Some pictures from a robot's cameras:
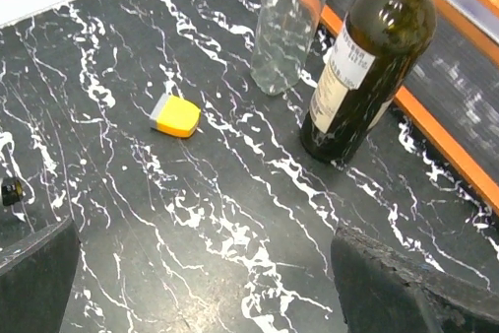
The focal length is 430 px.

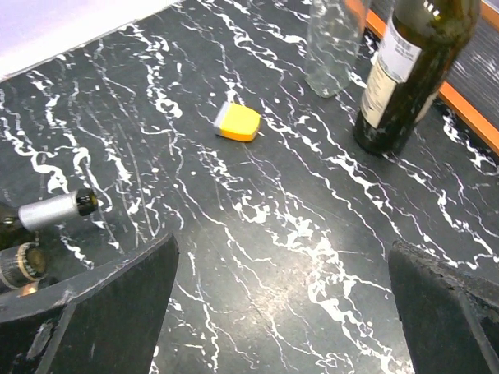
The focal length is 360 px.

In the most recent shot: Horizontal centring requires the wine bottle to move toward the left.
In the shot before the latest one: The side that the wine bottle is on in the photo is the right.
